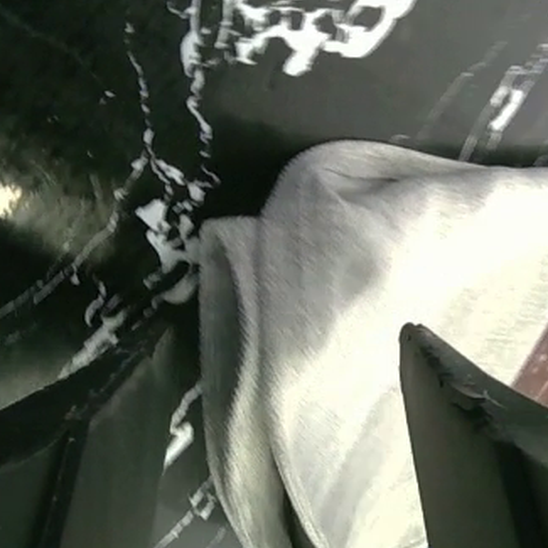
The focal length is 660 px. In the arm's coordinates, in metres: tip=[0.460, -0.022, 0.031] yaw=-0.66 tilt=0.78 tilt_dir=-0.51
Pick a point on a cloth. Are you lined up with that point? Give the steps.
Cloth: at (375, 238)
Going straight down, the gripper lands at: (266, 315)
Offset right in the picture ≈ 0.035 m
Offset up in the picture ≈ 0.004 m
Picture right, in the arm's axes = (cos(yaw), sin(yaw)) = (cos(-0.66), sin(-0.66)) = (0.790, -0.613)
Picture up, in the arm's axes = (-sin(yaw), cos(yaw)) = (0.613, 0.790)
Move = offset right × picture right + offset up × picture up = 0.035 × (0.790, -0.613) + 0.004 × (0.613, 0.790) = (0.030, -0.018) m
Target = tip + move = (0.460, -0.022) + (0.030, -0.018) = (0.490, -0.040) m
Length of the move = √(0.030² + (-0.018)²) = 0.035 m
Lined up (within 0.02 m)? 0.035 ≥ 0.02, so no
